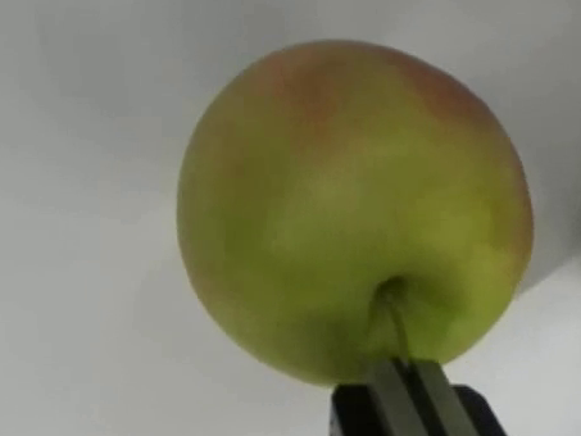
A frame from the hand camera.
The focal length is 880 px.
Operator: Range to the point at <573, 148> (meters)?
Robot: 0.256 meters.
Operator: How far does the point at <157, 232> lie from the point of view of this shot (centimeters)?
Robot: 23.4 centimeters.
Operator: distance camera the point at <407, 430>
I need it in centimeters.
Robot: 13.3 centimeters.
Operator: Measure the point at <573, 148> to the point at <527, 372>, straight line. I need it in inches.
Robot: 2.7 inches.
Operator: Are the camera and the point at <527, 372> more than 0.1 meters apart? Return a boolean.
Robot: True
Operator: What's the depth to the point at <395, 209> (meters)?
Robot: 0.158 meters.
